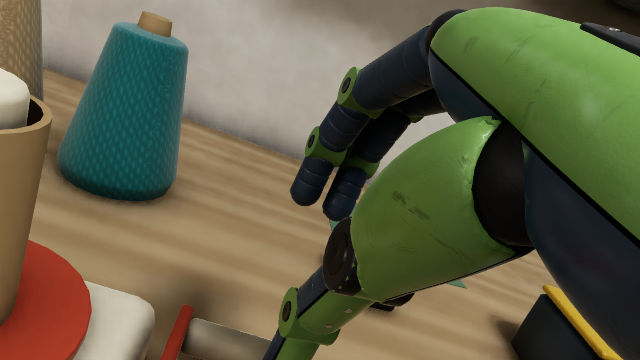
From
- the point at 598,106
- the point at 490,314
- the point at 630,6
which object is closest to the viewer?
the point at 598,106

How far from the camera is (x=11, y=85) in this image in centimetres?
13.7

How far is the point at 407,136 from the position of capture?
0.683 meters

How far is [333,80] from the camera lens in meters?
0.651

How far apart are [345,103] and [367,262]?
0.271ft

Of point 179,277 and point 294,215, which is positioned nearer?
point 179,277

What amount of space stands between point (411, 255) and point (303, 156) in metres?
0.598

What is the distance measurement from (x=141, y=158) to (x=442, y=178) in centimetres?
34.6

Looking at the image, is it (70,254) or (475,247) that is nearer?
(475,247)

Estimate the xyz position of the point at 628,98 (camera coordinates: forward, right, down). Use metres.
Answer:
(0.063, 0.042, -0.011)

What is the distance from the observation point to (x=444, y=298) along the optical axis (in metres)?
0.457

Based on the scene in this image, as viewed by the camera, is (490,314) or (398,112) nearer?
(398,112)

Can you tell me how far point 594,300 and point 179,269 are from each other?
31.5 cm

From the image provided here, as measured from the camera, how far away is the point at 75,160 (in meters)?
0.377

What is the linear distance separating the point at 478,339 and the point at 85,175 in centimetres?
36.3

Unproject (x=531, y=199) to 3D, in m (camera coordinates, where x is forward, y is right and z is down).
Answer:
(0.070, 0.032, 0.003)

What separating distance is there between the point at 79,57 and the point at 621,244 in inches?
27.61

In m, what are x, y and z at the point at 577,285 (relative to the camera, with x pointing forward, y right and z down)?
(0.063, 0.035, 0.014)

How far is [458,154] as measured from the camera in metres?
0.082

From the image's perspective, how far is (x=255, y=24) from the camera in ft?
2.039

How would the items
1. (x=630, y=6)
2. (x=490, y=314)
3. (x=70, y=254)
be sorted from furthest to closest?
(x=630, y=6)
(x=490, y=314)
(x=70, y=254)

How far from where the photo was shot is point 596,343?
0.334 meters

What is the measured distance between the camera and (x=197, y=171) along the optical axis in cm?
50.8
